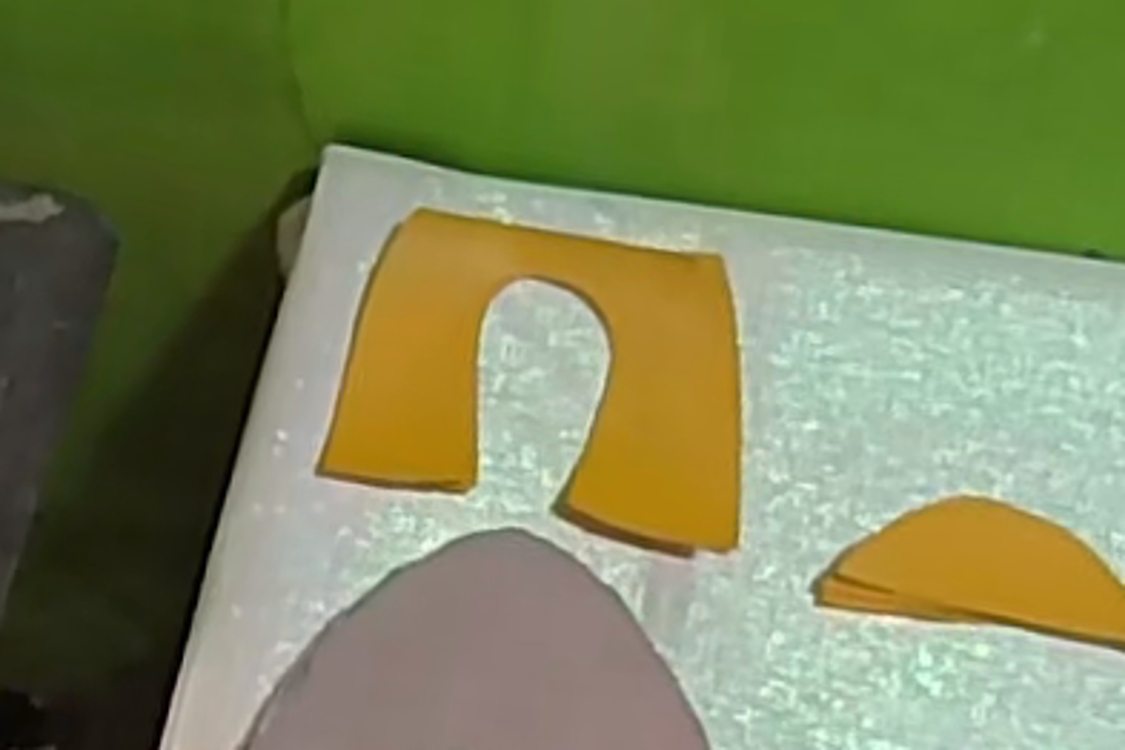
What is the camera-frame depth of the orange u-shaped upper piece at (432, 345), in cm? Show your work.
Edge pixels: (351, 332), (743, 417)
True size across the view ~ 14.9 cm
Size in pixels = sqrt((743 - 351)**2 + (417 - 332)**2) = 401 px
Focal length ~ 1740 px
Depth = focal length * true size / size in pixels = 1740 * 14.9 / 401 = 64.7 cm
